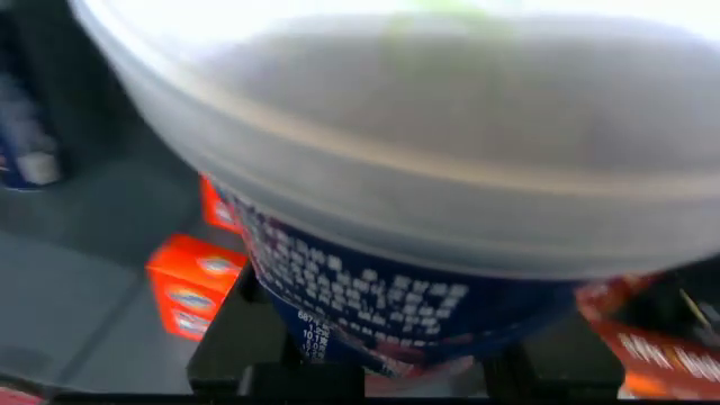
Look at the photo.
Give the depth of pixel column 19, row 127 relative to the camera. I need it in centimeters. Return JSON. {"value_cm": 37.7}
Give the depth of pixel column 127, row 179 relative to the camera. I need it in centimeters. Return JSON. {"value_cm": 47.5}
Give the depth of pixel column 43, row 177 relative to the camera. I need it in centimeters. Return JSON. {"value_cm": 41.7}
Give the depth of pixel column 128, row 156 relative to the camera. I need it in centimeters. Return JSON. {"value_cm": 49.0}
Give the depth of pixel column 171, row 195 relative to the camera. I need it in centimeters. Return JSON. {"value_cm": 47.0}
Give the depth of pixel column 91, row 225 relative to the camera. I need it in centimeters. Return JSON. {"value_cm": 41.0}
